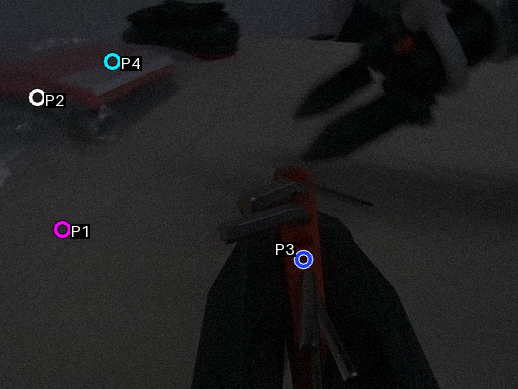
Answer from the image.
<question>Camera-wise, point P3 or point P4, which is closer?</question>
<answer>Point P3.</answer>
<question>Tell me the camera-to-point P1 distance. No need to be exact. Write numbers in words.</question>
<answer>Two hundred fifty millimetres.</answer>
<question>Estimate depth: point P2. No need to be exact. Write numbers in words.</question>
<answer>Three hundred thirty-five millimetres.</answer>
